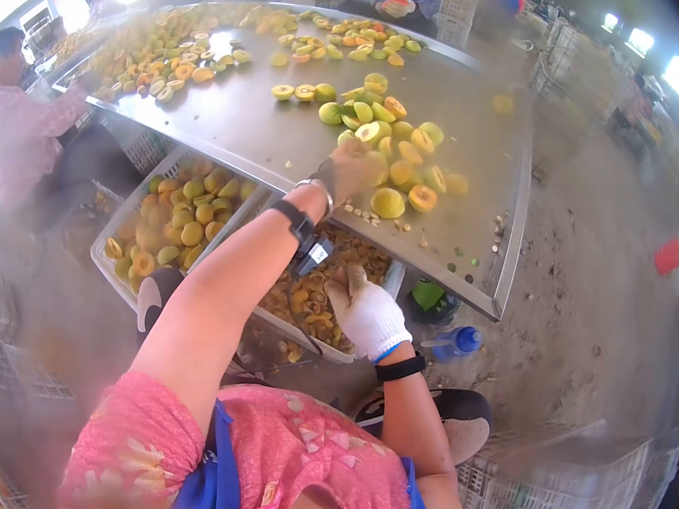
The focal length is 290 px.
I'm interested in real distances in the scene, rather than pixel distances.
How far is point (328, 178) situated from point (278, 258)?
14.4cm

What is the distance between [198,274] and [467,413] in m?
0.41

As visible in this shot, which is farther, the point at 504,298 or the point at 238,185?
the point at 238,185

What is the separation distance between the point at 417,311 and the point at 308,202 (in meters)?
0.56

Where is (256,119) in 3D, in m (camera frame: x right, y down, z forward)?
(-0.198, -0.339, 0.628)

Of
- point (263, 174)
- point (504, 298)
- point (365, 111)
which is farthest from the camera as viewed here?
point (365, 111)

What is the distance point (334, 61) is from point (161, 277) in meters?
0.84

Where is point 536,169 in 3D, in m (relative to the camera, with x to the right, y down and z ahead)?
(1.058, -0.453, 1.195)

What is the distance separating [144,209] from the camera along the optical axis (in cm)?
65.4

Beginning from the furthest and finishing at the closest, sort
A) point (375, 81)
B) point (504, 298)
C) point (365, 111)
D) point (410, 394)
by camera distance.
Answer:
point (375, 81) → point (365, 111) → point (504, 298) → point (410, 394)

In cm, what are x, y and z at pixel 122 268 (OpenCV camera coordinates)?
(-57.5, 3.4, 59.4)

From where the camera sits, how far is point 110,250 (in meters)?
0.61

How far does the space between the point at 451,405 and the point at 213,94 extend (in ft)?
3.10

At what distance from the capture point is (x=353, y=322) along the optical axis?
35.8 cm

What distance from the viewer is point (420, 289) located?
2.551ft

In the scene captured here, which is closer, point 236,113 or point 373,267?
point 236,113

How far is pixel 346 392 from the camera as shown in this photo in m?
0.75

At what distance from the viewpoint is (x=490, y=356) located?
80.5 cm

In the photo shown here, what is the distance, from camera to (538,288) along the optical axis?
0.93 meters

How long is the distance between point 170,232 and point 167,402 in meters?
0.57

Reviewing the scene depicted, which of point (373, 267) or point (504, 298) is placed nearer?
point (504, 298)

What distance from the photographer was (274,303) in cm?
69.4

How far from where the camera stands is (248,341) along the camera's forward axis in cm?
76.0
